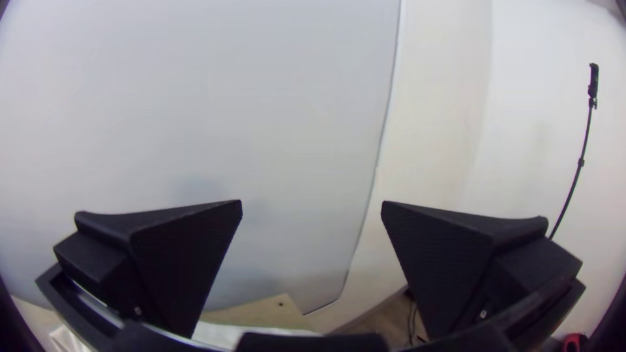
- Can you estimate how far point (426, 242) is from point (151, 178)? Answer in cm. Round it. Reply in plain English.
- Taking depth into account, point (151, 178) and point (426, 242) are 36 centimetres apart.
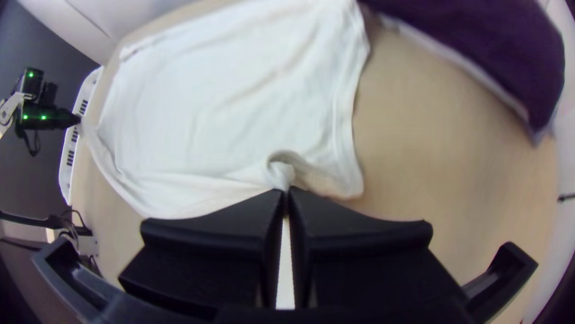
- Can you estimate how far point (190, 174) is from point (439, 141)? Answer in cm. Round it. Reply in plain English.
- Taking depth into account, point (439, 141) and point (190, 174) are 30 centimetres apart.
